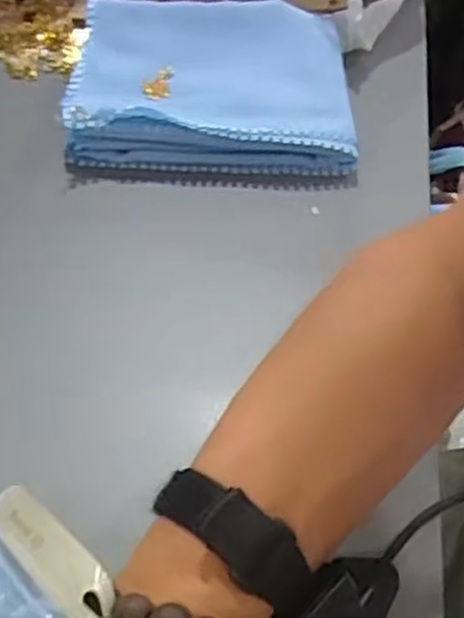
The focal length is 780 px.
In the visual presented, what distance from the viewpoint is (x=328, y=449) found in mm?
284

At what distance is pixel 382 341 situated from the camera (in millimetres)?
286

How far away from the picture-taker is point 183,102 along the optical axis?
0.555 m

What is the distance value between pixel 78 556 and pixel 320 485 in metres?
0.091

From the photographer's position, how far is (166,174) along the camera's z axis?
53.6 cm

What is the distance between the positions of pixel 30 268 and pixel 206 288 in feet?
0.397

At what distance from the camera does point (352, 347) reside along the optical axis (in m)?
0.289

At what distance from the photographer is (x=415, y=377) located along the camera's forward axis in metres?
0.292

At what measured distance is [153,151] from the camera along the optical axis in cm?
53.0

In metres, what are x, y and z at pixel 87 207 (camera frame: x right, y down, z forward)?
(-0.092, -0.065, 0.524)

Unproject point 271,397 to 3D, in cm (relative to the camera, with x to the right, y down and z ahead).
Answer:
(1.6, 3.5, 29.9)

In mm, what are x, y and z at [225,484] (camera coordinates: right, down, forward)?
(-2, 66, 288)

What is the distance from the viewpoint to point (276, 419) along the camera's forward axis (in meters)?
0.292

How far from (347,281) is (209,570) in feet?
0.419

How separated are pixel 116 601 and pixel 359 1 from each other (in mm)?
483

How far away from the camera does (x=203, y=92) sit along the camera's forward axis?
22.13 inches
